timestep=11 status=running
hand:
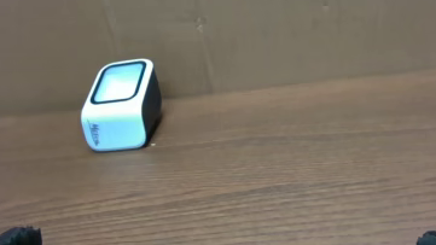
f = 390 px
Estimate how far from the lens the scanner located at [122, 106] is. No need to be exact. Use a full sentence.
The scanner located at [122, 106] has a depth from the camera of 52 cm.
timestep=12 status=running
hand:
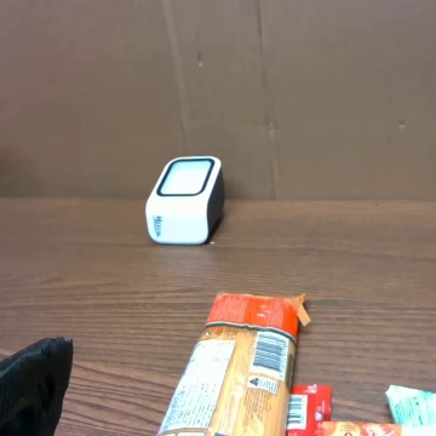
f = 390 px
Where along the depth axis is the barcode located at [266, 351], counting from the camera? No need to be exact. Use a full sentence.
The barcode located at [266, 351] sits 31 cm from the camera.
